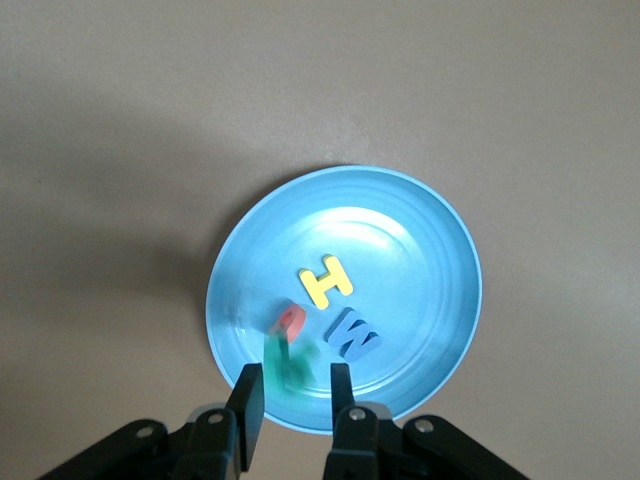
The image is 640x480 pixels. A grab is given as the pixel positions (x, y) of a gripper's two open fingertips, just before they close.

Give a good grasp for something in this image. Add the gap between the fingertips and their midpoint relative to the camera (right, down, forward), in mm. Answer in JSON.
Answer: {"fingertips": [[273, 291], [375, 269]], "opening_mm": 75, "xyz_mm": [2, 28, 278]}

